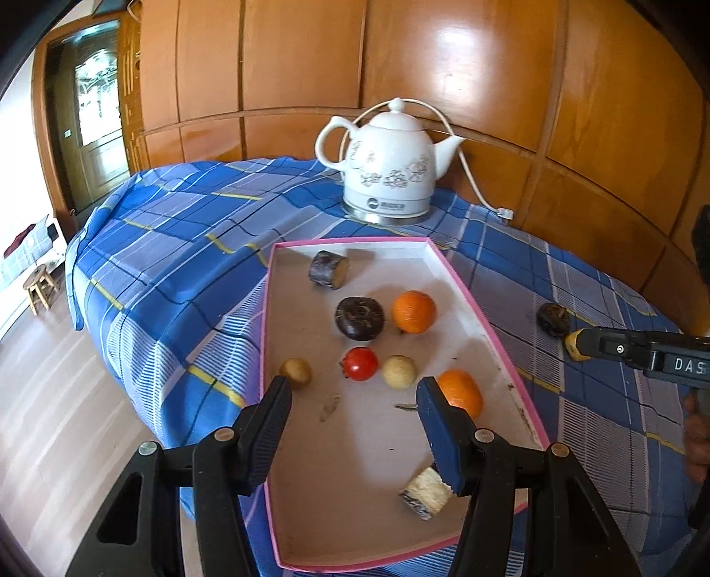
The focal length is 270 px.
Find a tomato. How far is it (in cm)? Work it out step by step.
Pixel: (360, 363)
Endpoints: (343, 372), (376, 356)
Apparent size = √((376 - 343)² + (372 - 356)²) = 37 px
Real size ≈ 2.7 cm
Distance = focal length · real size / apparent size = 270 · 2.7 / 37 = 19.7 cm
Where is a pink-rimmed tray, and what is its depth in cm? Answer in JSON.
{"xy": [451, 341], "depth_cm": 24.0}
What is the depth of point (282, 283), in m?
0.281
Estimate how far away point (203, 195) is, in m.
0.488
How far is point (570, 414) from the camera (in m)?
0.187
